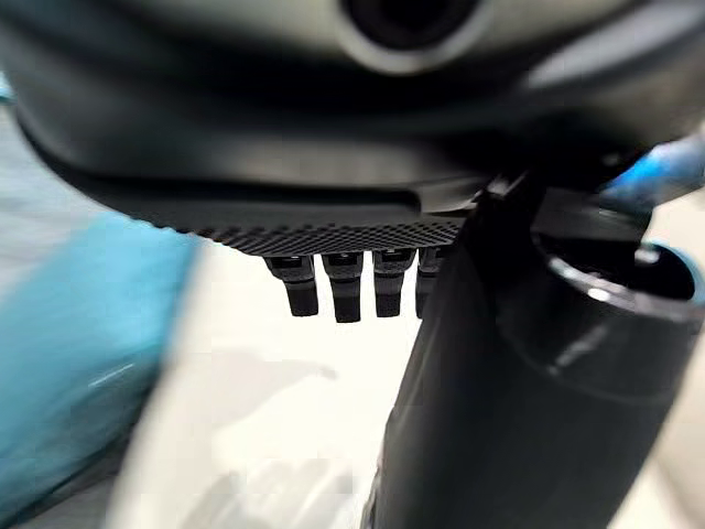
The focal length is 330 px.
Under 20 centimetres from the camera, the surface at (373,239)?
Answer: yes
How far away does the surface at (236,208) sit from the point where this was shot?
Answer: Approximately 6.4 centimetres.
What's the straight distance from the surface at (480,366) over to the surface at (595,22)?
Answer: Around 5.1 centimetres, point to point.
